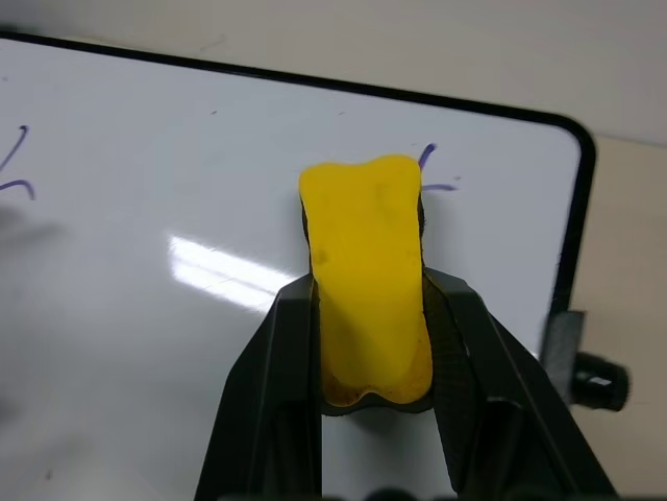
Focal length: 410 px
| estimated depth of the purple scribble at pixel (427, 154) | 14.3 cm |
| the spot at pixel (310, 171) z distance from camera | 11.3 cm |
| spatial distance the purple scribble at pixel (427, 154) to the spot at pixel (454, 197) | 1.9 cm |
